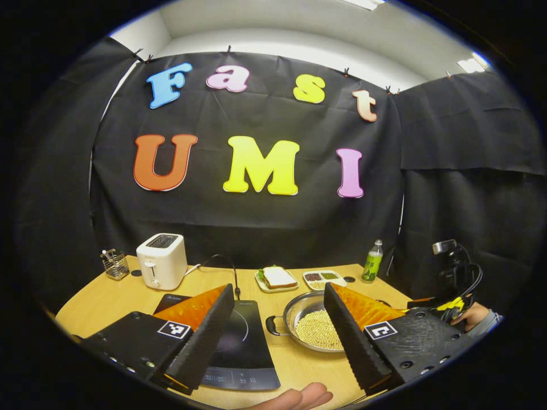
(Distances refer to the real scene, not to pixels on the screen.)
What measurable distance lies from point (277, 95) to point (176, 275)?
0.982m

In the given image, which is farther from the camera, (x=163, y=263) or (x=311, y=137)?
(x=311, y=137)

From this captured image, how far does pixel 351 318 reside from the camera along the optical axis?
0.080 meters

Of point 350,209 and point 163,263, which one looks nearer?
point 163,263

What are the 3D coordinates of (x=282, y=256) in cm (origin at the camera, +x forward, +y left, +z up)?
(81.5, -3.9, -27.2)

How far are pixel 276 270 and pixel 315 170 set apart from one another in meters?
0.526

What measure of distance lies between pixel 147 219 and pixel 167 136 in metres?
0.438

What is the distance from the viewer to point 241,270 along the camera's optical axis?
699mm

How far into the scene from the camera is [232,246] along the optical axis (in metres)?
0.772

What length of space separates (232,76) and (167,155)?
1.869 ft

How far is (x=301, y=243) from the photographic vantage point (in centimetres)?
82.6

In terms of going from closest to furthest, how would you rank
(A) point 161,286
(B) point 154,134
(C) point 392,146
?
(A) point 161,286, (B) point 154,134, (C) point 392,146

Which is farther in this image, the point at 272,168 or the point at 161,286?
the point at 272,168

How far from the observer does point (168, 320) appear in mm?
71

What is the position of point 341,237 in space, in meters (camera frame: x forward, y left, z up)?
(0.844, -0.337, -0.185)

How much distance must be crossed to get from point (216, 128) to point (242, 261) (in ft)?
2.292

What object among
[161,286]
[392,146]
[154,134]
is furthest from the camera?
[392,146]

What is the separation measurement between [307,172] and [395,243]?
0.712 m

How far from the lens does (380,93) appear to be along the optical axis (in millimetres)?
830

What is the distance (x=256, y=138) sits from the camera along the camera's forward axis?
771 mm

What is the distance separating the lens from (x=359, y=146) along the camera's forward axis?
2.693 ft

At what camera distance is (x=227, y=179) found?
0.758 meters

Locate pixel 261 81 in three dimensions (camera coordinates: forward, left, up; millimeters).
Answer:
(738, 71, 725)
